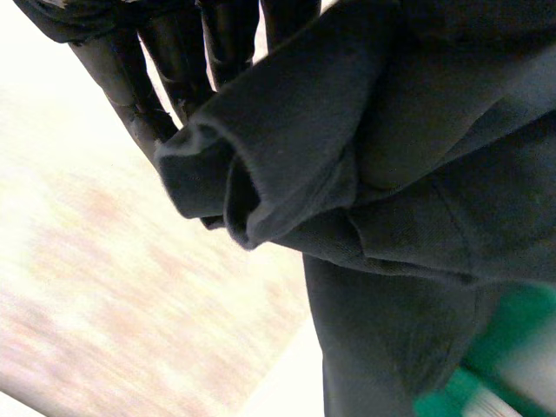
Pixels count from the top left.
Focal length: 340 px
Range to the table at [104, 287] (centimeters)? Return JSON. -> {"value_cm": 56.3}
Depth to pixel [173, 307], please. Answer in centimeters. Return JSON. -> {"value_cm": 58.5}
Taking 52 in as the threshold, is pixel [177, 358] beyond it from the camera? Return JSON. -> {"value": false}
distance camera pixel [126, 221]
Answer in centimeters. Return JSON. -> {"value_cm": 56.0}
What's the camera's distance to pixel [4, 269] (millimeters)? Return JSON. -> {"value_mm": 533}
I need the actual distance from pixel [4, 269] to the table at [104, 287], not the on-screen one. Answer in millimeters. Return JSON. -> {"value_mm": 150}
